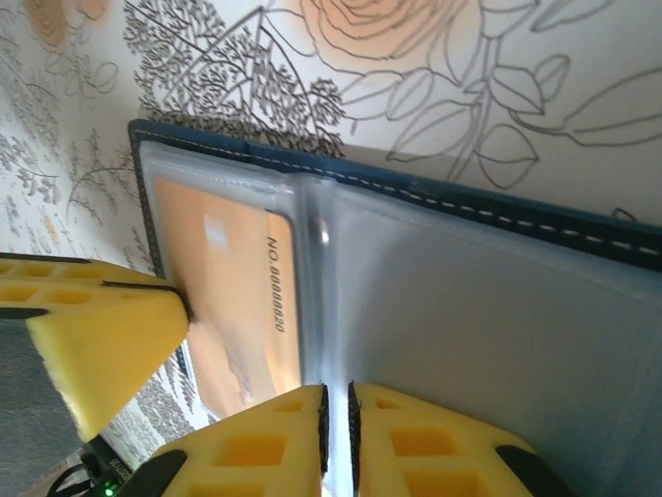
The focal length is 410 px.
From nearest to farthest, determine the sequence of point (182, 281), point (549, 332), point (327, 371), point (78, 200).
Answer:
point (549, 332)
point (327, 371)
point (182, 281)
point (78, 200)

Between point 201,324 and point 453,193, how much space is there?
9.2 centimetres

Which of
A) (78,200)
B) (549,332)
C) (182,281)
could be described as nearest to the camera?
(549,332)

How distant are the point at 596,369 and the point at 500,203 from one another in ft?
0.094

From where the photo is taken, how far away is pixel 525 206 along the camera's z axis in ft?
0.205

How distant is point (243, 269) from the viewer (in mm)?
100

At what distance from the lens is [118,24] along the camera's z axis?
0.394 ft

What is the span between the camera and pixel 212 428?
0.071 m

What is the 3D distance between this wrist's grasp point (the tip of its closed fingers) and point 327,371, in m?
0.009

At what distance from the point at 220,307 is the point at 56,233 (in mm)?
183

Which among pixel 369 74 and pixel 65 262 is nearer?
pixel 369 74

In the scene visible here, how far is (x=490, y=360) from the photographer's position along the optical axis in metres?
0.071

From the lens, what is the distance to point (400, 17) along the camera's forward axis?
0.217ft

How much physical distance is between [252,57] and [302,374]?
2.97 inches

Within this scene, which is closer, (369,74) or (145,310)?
(369,74)

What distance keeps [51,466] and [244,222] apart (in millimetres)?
79

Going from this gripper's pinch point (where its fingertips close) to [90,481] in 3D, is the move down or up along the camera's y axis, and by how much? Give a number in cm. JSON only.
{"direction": "down", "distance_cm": 18.1}

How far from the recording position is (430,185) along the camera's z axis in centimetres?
7.2

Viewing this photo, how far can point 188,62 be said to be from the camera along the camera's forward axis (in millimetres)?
105

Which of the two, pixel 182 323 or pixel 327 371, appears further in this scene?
pixel 182 323

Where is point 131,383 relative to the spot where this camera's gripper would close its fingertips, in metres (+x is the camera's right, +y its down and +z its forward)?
(-0.057, 0.002, 0.017)

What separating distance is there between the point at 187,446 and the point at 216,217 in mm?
54

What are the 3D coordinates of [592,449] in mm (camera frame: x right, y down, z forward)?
(42, 33, 65)

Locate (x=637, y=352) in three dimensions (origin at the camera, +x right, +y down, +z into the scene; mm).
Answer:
(42, 15, 56)

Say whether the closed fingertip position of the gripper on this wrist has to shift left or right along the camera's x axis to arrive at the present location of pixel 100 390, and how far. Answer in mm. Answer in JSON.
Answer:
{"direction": "left", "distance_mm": 61}

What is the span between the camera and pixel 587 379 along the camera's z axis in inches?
2.41

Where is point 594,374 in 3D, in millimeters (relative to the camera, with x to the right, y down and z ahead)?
(39, 19, 60)
